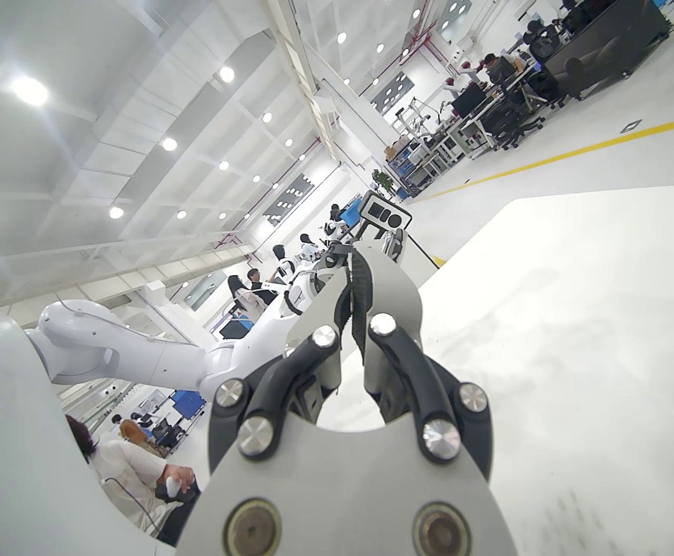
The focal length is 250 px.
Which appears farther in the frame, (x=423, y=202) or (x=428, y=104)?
(x=428, y=104)

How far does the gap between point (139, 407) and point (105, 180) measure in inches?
141.30

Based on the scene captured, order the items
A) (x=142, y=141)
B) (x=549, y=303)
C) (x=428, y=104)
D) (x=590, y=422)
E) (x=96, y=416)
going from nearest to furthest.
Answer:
(x=590, y=422)
(x=549, y=303)
(x=142, y=141)
(x=96, y=416)
(x=428, y=104)

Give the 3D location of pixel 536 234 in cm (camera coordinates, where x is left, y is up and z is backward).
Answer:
(-35.4, 5.7, -43.3)

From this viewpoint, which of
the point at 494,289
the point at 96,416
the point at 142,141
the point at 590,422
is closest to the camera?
the point at 590,422

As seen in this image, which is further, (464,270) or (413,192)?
(413,192)

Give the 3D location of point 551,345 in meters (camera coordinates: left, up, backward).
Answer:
(-0.231, -0.085, -0.259)

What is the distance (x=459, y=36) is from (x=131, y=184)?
23.654ft

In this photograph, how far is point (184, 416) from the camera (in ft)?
12.606

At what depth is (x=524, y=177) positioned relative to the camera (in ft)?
8.297

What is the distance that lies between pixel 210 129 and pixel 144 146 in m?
1.113

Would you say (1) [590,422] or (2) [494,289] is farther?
(2) [494,289]

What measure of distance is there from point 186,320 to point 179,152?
316.5cm

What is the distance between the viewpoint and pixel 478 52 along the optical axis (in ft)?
16.934

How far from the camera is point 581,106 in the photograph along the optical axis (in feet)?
8.874

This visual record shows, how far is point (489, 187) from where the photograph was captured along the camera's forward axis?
125.61 inches

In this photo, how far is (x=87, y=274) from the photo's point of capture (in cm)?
403.6

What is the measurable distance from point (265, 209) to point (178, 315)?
316.6 centimetres

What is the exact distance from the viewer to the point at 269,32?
3.235m

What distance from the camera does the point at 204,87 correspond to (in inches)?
124.38

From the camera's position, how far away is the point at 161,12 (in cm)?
211.7

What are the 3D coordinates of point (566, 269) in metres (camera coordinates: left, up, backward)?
(-0.304, -0.005, -0.318)

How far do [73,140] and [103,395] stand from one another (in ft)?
13.239
